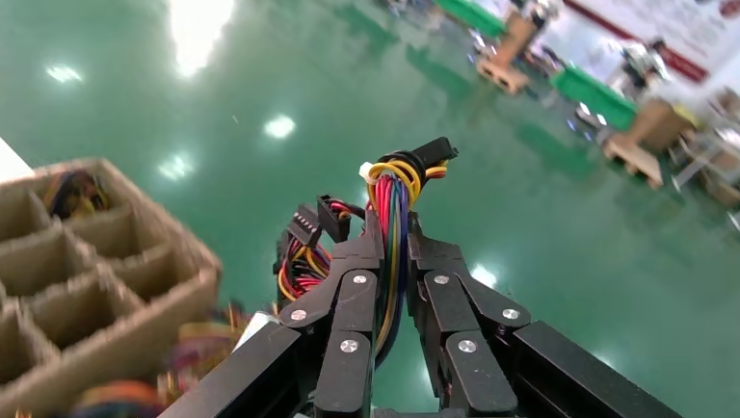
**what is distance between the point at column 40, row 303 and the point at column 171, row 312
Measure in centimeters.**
13.2 cm

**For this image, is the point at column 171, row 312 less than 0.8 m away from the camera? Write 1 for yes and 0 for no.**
1

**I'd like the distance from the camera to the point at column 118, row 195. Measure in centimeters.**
It's roughly 60.0 cm from the lens.

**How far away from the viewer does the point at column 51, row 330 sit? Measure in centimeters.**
The depth is 47.2 cm.

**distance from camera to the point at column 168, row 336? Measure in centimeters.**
50.2 cm.

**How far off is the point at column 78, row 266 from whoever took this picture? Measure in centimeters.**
Looks like 51.9 cm.

